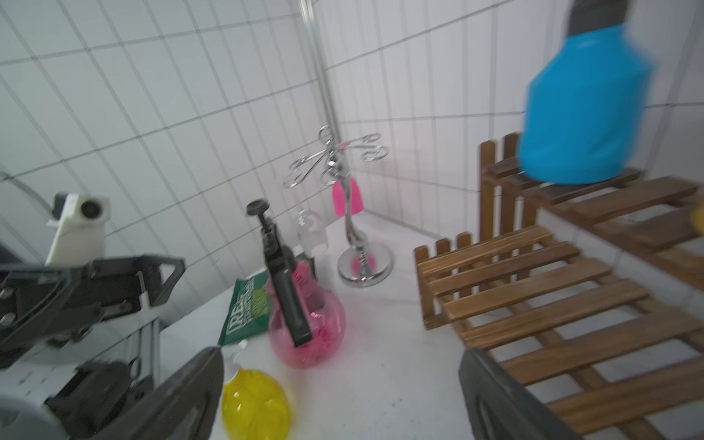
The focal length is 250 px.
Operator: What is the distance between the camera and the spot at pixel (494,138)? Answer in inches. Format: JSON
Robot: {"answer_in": 19.6}
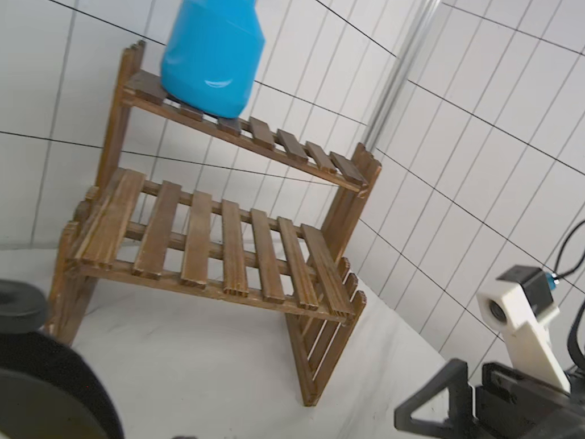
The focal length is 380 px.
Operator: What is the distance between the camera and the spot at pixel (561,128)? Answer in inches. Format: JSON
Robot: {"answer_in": 23.9}
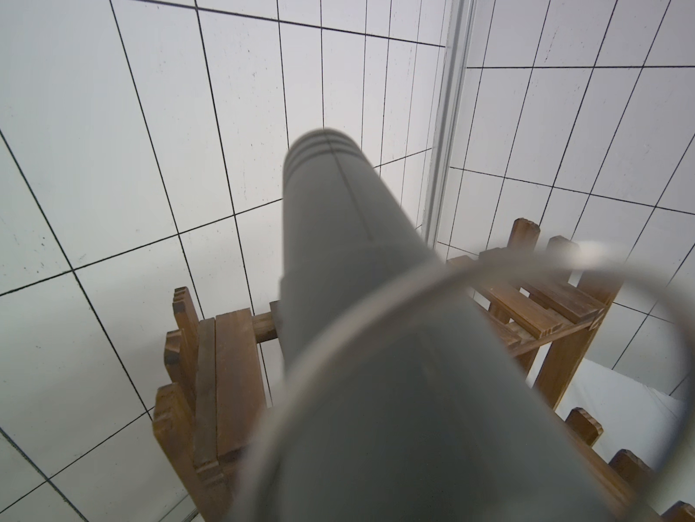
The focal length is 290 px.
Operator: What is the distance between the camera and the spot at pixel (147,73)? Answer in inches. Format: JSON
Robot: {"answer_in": 7.9}
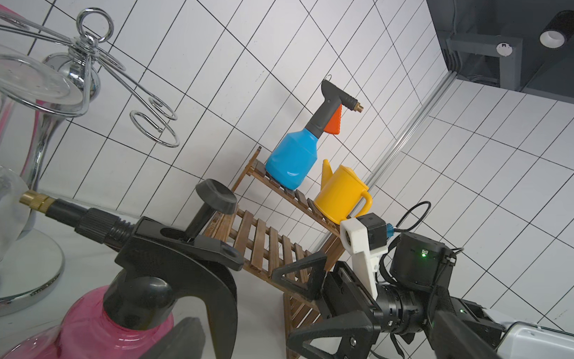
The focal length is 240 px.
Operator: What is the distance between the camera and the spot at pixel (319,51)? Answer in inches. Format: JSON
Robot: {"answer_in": 24.9}
